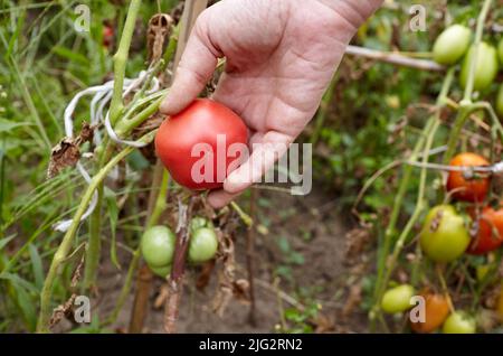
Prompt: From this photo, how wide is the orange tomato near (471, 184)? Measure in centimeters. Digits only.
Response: 4.8

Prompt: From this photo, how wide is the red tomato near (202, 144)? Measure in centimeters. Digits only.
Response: 6.8

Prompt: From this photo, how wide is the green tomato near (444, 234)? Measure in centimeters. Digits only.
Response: 4.7

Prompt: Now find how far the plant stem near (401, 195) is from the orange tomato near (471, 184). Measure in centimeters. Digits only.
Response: 8.8

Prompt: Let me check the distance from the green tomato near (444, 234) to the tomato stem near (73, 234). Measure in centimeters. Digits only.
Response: 37.5

